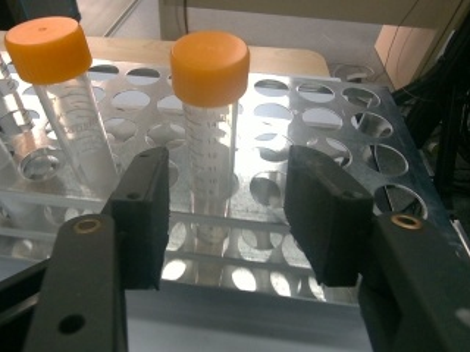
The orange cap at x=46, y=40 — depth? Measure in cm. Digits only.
8.4

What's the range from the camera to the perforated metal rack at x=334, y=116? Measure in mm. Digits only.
157

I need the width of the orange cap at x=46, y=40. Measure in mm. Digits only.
20

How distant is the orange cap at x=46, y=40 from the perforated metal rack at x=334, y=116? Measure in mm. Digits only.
129

